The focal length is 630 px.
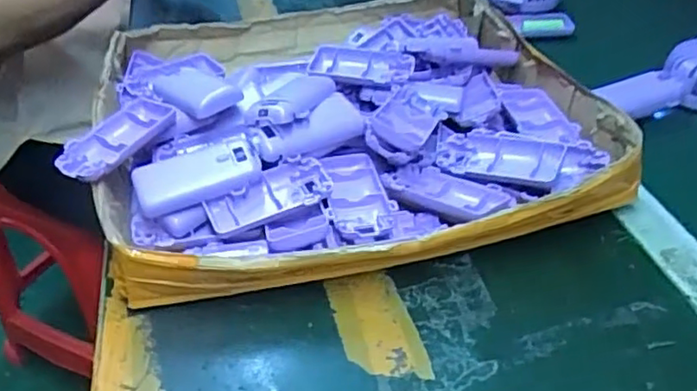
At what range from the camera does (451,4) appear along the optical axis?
2.437 ft

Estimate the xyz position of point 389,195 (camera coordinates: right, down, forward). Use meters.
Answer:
(0.031, 0.000, 0.498)

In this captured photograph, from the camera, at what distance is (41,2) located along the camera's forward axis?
2.541ft

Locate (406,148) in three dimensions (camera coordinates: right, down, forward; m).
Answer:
(0.046, -0.037, 0.517)

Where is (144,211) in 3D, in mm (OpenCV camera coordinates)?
(-153, 12, 466)

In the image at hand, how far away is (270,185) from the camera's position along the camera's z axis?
0.494 metres

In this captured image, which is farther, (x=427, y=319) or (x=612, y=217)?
(x=612, y=217)

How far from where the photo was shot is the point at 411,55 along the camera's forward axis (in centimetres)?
61.7

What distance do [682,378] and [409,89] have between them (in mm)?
319

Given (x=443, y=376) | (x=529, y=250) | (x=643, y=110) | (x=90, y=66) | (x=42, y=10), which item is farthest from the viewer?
(x=90, y=66)

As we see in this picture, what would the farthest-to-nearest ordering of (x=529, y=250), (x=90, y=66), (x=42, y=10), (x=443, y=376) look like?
(x=90, y=66) > (x=42, y=10) > (x=529, y=250) > (x=443, y=376)

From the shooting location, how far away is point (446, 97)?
0.594 metres

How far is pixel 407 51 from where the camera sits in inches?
24.90

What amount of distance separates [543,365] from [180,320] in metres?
0.241

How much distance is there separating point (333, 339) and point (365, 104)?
27.1cm

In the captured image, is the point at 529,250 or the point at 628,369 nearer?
the point at 628,369

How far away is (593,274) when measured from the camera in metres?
0.467

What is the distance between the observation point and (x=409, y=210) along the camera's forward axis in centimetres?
49.7

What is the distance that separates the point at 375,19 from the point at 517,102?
0.225m

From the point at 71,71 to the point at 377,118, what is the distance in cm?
50.6

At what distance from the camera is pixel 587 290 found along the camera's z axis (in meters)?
0.455

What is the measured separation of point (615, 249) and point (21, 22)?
716 mm

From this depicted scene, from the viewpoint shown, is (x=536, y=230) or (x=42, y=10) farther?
(x=42, y=10)
